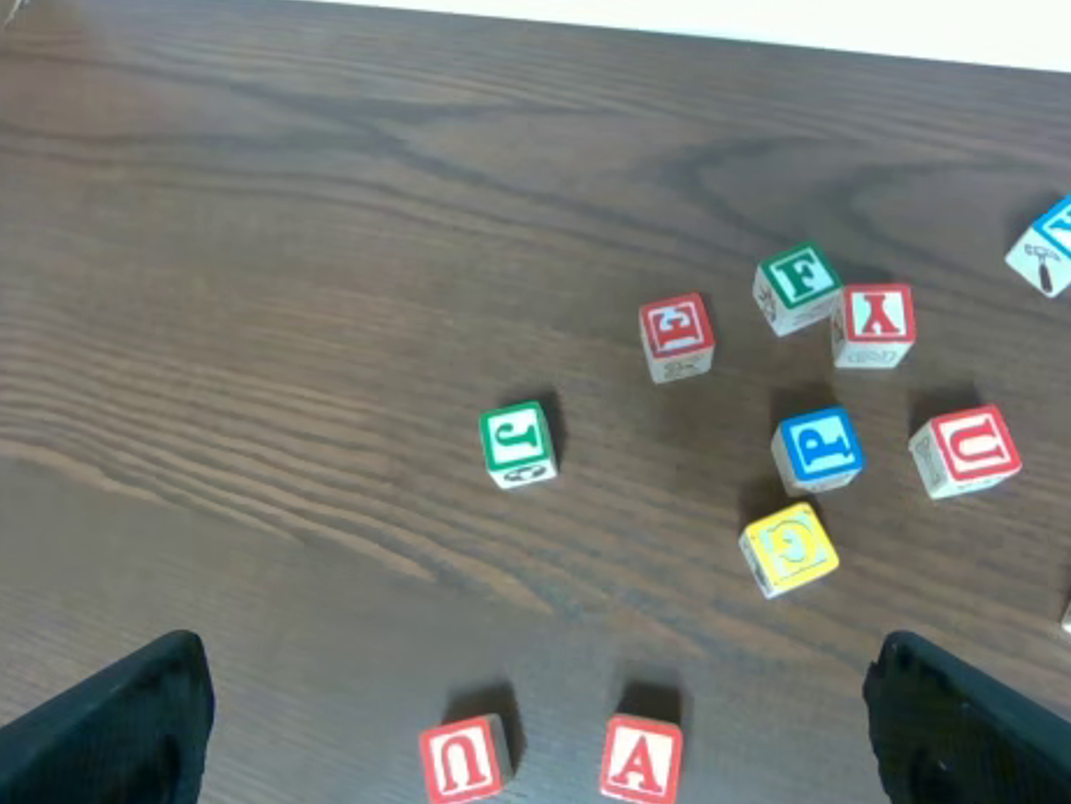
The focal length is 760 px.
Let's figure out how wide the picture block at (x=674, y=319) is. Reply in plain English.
Width-wise, the picture block at (x=674, y=319) comes in at 1.3in.
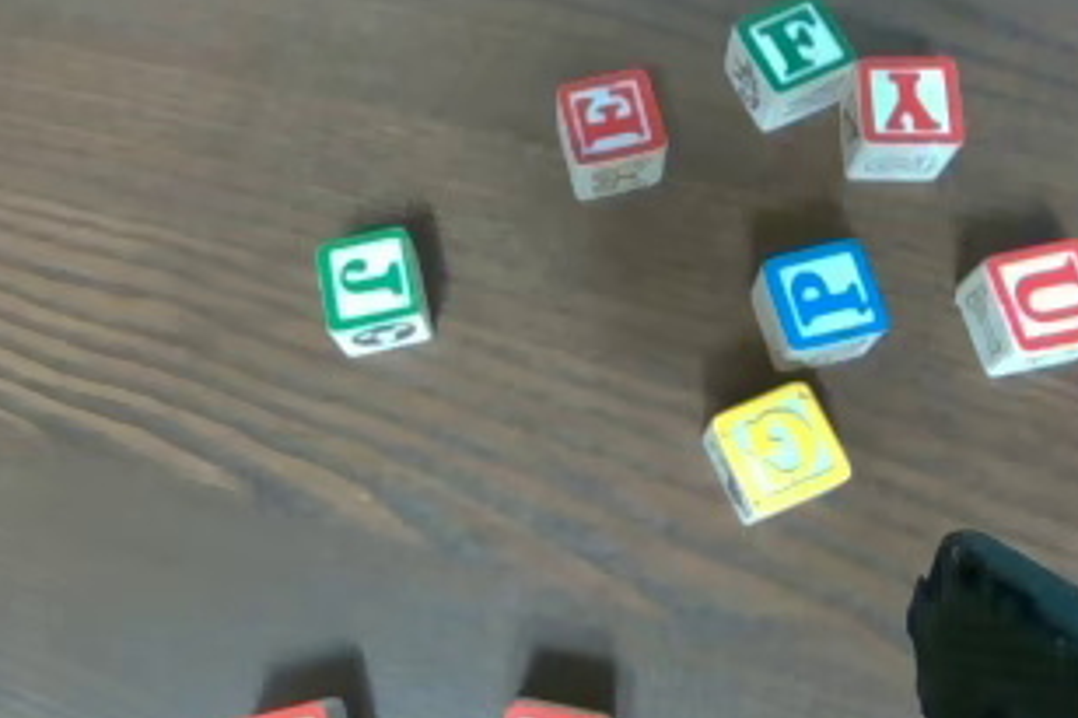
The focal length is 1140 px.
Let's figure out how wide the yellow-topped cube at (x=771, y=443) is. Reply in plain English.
Width-wise, the yellow-topped cube at (x=771, y=443) comes in at 1.3in.
